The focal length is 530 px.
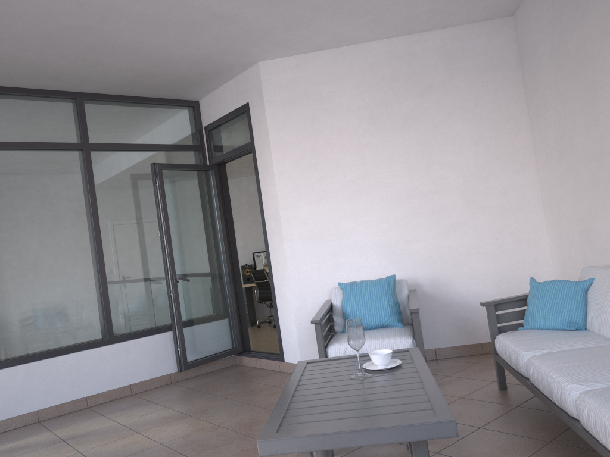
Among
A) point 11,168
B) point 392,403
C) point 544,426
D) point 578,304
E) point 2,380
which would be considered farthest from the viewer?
point 11,168

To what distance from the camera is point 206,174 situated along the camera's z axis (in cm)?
557

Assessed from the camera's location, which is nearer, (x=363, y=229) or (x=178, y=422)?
(x=178, y=422)

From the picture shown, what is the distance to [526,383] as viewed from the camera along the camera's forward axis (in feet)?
9.45

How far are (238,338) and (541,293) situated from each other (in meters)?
3.17

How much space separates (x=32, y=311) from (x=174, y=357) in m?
1.38

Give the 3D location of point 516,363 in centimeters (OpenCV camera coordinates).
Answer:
(121, 77, 303)

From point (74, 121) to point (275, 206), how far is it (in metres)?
2.06

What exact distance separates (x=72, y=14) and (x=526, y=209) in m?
3.85

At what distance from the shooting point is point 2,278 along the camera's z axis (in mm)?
4453

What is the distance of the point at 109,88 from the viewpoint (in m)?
5.02

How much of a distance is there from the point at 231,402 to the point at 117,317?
1.53 metres

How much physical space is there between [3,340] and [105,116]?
2.23 metres

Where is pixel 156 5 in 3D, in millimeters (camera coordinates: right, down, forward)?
(-1002, -1508, 3560)

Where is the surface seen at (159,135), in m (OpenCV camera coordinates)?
(-1.51, -0.96, 5.49)

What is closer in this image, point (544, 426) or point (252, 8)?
point (544, 426)

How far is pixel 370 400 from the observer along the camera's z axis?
87.1 inches

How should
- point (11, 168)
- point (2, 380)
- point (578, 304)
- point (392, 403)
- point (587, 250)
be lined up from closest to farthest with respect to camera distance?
point (392, 403)
point (578, 304)
point (587, 250)
point (2, 380)
point (11, 168)

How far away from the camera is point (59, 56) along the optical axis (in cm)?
416

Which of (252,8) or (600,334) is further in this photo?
(252,8)

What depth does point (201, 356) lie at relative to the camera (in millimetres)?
5221

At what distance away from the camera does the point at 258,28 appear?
13.6 ft

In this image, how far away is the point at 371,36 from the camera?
183 inches
